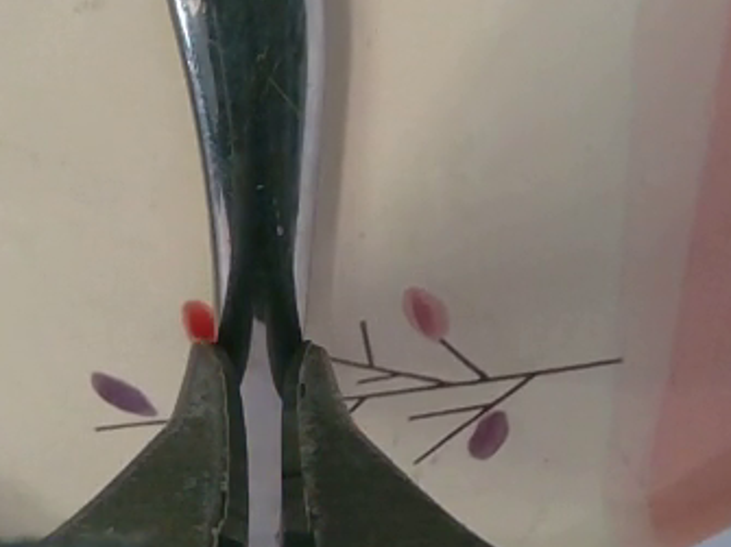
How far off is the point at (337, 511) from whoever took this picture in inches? around 3.3 inches
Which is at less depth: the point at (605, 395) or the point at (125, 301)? the point at (125, 301)
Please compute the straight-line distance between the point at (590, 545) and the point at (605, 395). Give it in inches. around 1.6 inches
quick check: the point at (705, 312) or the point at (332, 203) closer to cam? the point at (332, 203)
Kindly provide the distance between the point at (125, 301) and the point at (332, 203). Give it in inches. around 1.5 inches
